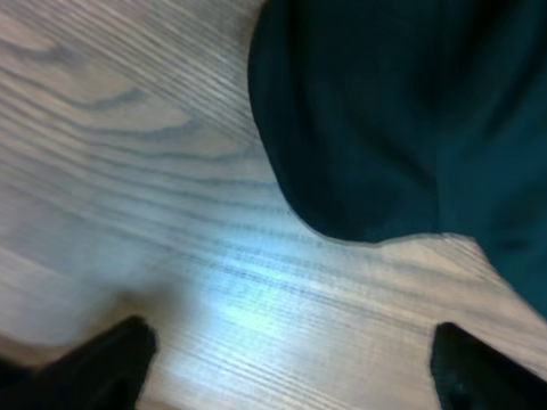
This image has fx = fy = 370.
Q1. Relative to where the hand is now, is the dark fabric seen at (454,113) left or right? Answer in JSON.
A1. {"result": "right"}

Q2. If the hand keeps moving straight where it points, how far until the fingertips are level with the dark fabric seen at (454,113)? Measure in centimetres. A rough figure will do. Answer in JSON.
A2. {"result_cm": 11}

